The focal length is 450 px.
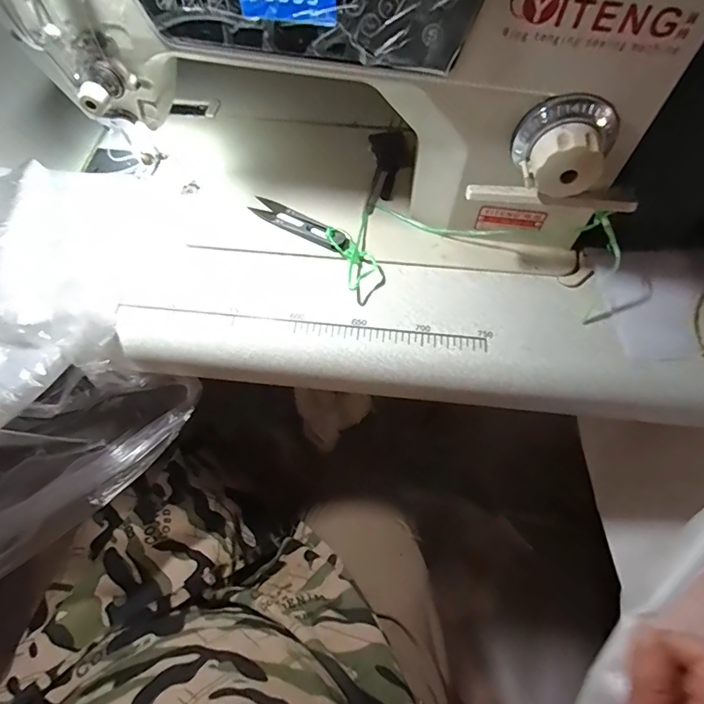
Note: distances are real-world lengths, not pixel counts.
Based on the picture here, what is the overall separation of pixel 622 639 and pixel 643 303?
0.24 m

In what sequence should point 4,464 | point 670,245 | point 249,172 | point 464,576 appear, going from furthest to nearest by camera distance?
point 464,576, point 249,172, point 670,245, point 4,464

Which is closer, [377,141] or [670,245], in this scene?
[670,245]

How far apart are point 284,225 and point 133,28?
6.65 inches

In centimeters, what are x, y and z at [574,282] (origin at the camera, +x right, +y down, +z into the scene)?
(18.5, -5.8, 37.7)

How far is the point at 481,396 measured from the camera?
0.35 metres

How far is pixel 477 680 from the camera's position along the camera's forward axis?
777mm

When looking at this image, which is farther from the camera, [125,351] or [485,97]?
[125,351]

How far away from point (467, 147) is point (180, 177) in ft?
0.90

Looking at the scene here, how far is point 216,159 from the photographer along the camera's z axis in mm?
446

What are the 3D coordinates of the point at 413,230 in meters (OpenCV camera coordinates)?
(0.056, -0.110, 0.409)

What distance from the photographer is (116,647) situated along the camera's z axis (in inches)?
14.43

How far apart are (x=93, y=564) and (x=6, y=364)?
0.720ft

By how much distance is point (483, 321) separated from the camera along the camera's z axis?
35.9cm

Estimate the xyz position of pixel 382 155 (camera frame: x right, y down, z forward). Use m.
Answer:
(0.030, -0.194, 0.446)

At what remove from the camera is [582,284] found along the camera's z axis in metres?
0.37

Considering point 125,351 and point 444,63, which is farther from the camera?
point 125,351

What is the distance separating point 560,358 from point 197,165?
0.38m

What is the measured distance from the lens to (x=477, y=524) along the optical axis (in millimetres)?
888

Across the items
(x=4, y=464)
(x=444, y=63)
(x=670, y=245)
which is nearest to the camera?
(x=444, y=63)

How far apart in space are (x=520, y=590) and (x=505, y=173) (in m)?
0.77

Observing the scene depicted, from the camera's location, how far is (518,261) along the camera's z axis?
390 millimetres

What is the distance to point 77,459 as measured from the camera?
370 millimetres
